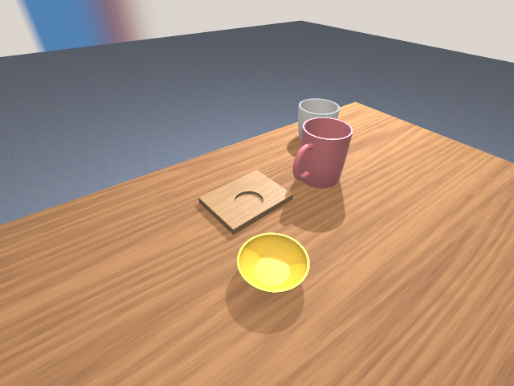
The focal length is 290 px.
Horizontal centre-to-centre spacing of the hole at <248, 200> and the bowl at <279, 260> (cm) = 12.5
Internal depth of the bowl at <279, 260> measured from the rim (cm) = 1.9
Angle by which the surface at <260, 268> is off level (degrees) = 0
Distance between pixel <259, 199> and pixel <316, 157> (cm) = 11.1
